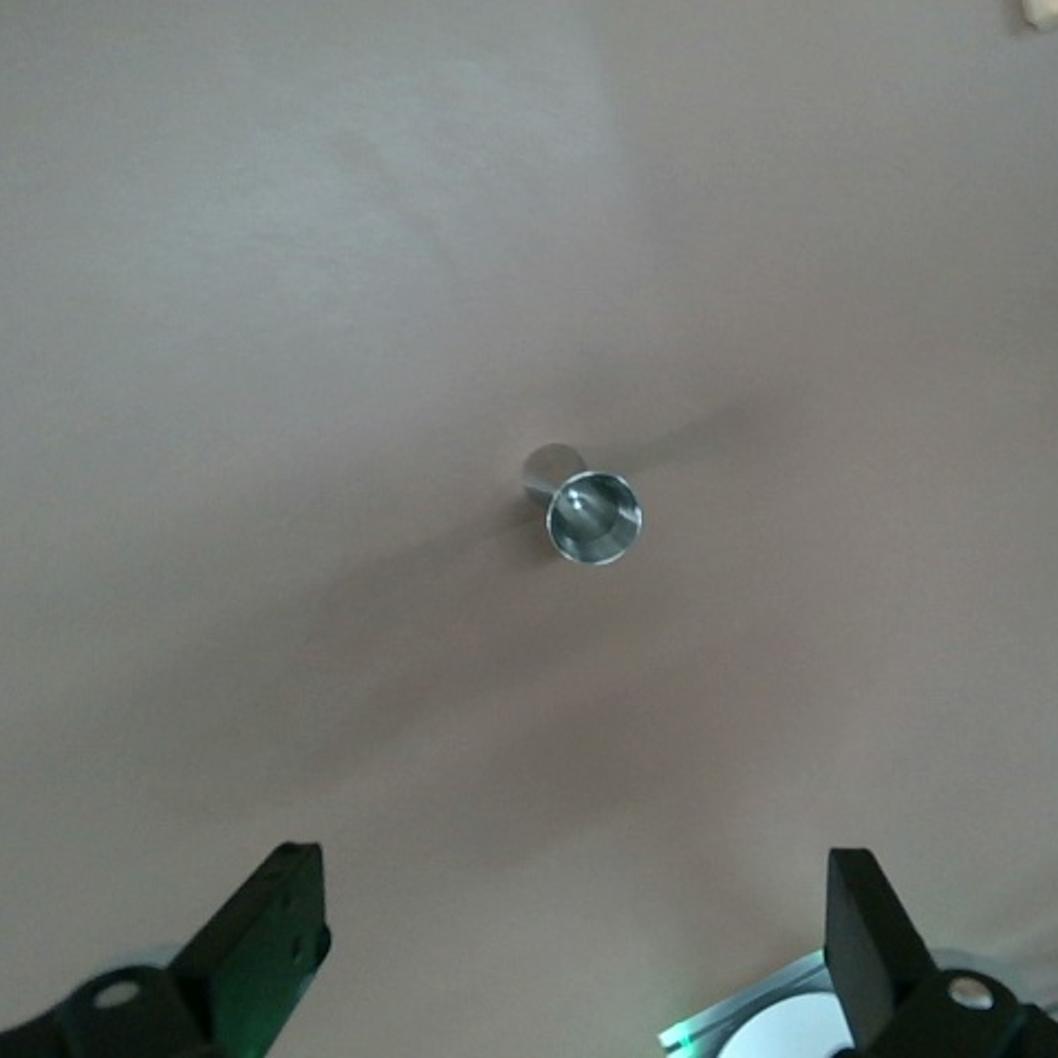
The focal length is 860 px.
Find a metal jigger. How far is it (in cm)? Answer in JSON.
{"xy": [594, 512], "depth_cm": 44.0}
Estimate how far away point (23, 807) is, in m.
0.49
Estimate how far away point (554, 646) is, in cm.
56.1
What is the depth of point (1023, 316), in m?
0.59
